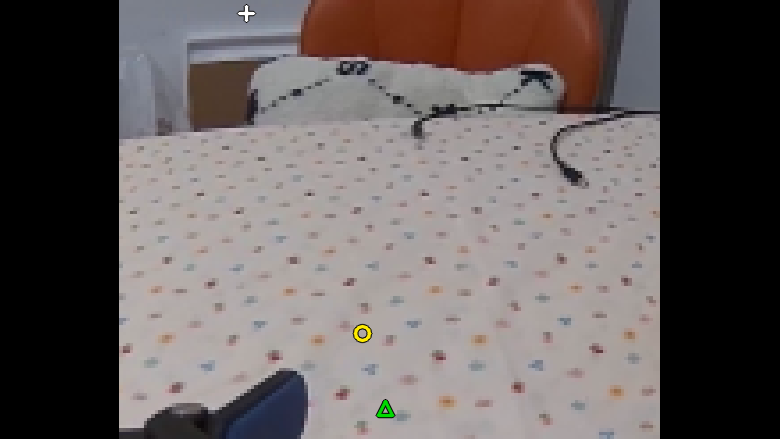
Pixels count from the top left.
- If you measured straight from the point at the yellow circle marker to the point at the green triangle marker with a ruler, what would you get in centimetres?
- 5.5 centimetres
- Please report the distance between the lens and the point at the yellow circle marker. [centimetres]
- 32.3 centimetres
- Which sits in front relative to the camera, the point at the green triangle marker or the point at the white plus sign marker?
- The point at the green triangle marker
